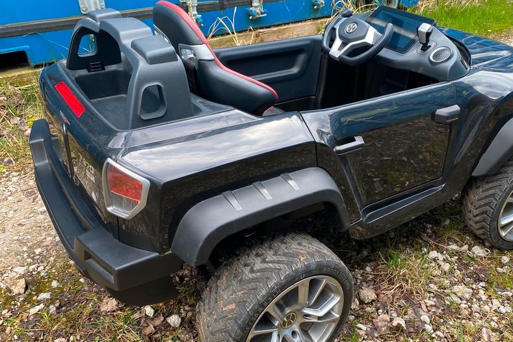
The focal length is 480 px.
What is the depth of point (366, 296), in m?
2.712
